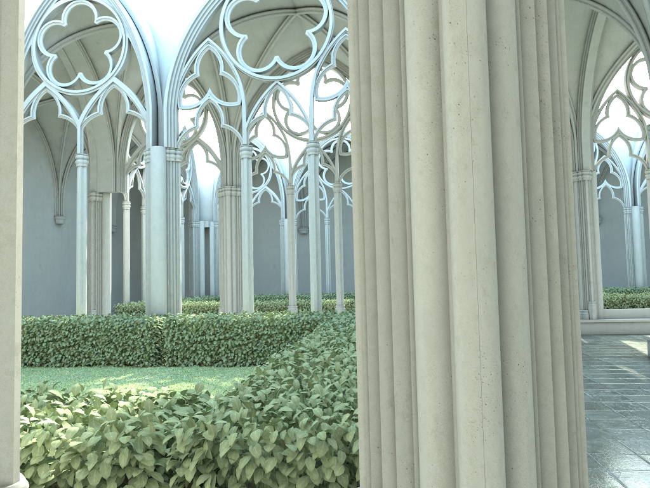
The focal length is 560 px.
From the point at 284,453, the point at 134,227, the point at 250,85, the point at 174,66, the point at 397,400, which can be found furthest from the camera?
the point at 134,227

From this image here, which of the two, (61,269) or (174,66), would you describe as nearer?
(174,66)

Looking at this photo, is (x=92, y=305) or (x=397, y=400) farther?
(x=92, y=305)

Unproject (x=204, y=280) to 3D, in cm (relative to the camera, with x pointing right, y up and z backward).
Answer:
(-507, -153, -2359)

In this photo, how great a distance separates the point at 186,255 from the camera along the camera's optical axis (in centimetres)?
2865

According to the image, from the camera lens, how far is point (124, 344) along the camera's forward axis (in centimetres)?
966

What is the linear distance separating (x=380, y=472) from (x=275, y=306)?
13980 millimetres

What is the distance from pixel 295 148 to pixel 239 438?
77.5 feet

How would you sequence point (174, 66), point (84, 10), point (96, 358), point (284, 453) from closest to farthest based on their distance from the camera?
point (284, 453)
point (96, 358)
point (174, 66)
point (84, 10)

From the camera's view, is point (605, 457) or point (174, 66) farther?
point (174, 66)

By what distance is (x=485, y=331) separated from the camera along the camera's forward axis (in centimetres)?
151

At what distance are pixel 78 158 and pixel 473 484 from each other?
11124mm

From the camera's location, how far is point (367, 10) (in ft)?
6.13

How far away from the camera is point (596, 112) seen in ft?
47.3

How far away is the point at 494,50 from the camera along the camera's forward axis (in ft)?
5.37

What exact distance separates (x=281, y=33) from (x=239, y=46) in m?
3.24

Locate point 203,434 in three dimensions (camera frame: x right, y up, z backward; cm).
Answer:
(-49, -77, -227)

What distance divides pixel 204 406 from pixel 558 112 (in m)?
2.27

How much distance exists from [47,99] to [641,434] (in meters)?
18.7

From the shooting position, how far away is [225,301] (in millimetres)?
15103

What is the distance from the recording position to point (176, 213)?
1077cm

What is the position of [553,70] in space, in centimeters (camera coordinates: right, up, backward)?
(73, 55, -179)

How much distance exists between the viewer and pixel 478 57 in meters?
1.56
